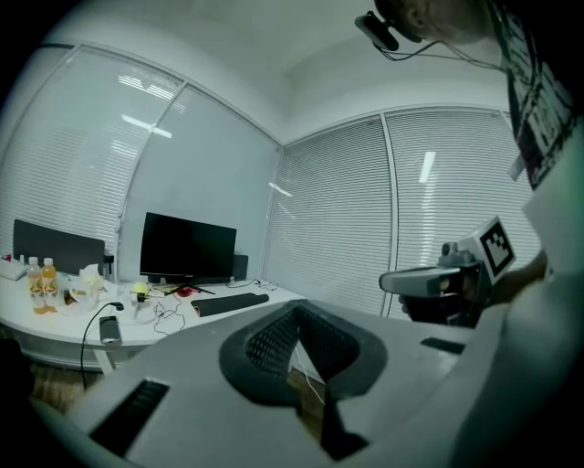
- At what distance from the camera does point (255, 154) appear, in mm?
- around 1360mm
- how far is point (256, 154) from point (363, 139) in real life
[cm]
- around 110.3cm
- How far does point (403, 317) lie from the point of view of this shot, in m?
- around 0.679m
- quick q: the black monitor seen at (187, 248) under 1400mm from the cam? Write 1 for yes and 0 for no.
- 1
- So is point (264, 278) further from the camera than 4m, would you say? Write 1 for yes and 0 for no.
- 0
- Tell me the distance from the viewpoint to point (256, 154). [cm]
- around 138.1cm
